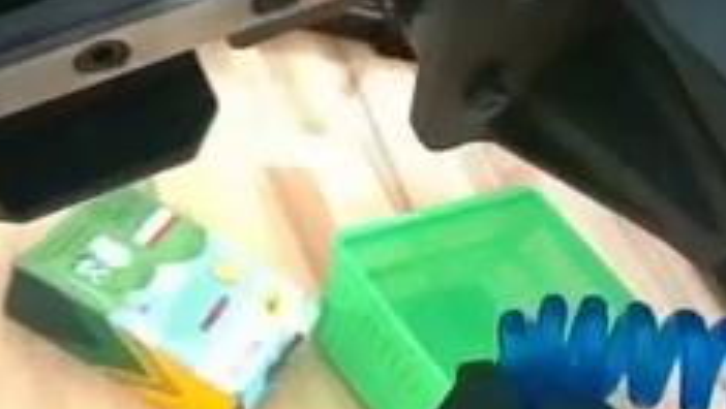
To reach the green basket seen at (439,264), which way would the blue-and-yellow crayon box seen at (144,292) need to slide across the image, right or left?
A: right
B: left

A

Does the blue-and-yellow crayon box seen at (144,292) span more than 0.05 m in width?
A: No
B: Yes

B

